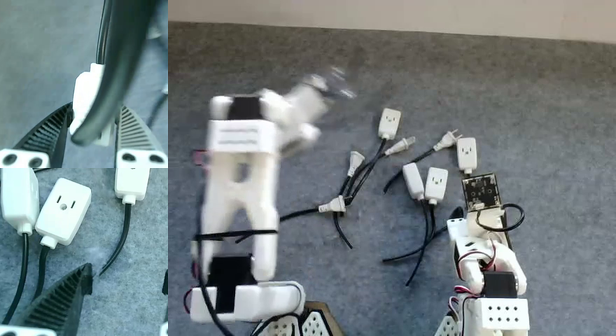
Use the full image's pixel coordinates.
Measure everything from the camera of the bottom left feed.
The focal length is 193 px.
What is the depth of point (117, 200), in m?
0.181
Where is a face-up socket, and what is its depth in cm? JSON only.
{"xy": [63, 211], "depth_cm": 14.9}
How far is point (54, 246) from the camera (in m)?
0.146
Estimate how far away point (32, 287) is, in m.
0.144
